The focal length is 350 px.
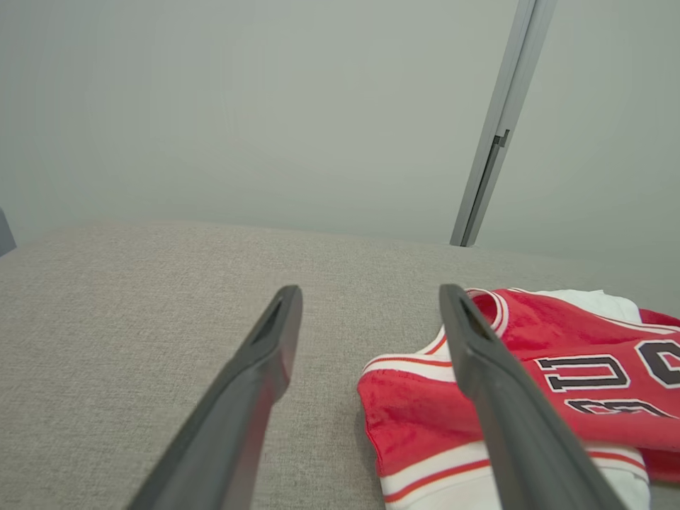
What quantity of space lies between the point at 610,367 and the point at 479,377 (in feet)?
0.725

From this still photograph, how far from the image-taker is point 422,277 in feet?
1.206

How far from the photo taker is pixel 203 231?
0.444 metres

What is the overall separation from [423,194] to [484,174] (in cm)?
14.0

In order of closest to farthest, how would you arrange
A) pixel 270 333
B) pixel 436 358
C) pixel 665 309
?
pixel 270 333
pixel 436 358
pixel 665 309

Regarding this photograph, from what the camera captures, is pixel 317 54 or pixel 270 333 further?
pixel 317 54

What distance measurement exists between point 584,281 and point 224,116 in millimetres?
633

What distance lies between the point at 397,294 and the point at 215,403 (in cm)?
27.5

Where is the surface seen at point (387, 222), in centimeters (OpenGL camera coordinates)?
(10.4, 7.1, -73.9)

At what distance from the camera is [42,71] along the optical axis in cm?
60.9

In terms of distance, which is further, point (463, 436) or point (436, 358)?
point (436, 358)

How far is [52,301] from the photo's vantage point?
11.64 inches

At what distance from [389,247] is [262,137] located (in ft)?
1.212

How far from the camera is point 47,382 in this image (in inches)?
8.75

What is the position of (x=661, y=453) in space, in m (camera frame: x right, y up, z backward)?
(0.191, -0.119, -0.174)

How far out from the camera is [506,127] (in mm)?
663

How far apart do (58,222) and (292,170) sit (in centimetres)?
47.8

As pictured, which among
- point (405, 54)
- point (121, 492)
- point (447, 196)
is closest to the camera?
point (121, 492)

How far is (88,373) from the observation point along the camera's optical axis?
0.229 meters

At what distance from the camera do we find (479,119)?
65.0cm

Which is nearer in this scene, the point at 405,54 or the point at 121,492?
the point at 121,492

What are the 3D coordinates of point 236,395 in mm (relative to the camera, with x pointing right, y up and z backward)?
(-21, -28, -70)

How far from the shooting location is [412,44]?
23.50 inches
